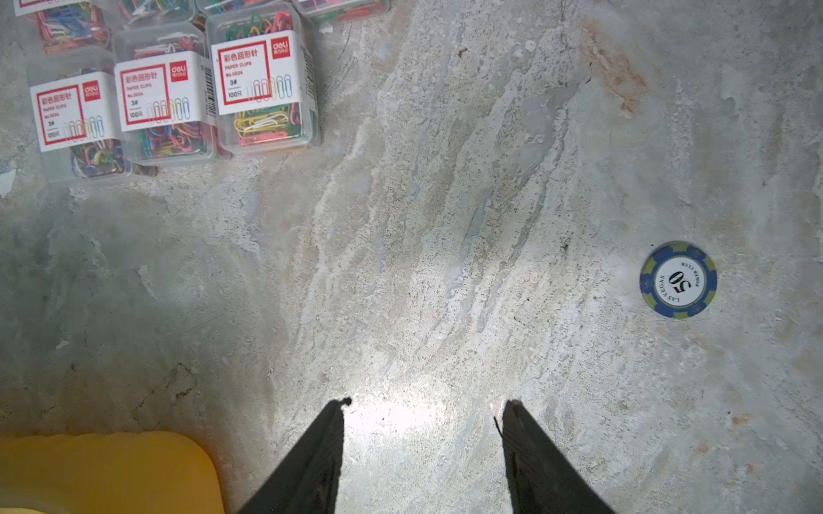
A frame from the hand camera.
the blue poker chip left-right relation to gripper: Right
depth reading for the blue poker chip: 16.7 cm
